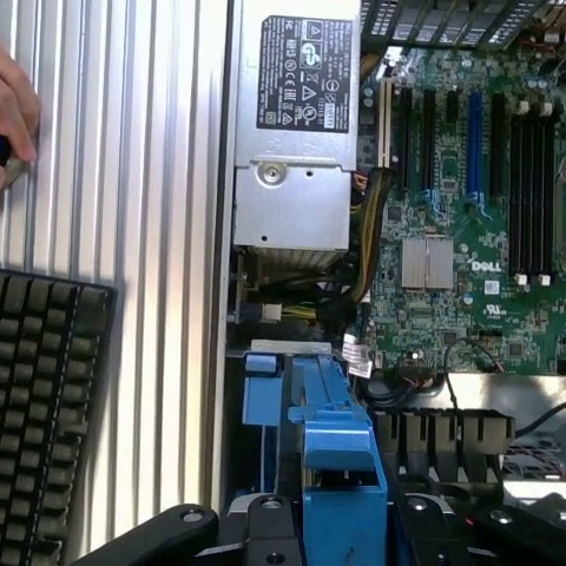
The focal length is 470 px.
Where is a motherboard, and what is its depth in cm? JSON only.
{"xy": [526, 236], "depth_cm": 39.4}
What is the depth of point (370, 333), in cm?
38.9
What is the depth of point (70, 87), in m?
0.412
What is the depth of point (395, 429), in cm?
31.7
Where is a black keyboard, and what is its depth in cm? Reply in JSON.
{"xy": [28, 336], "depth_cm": 37.2}
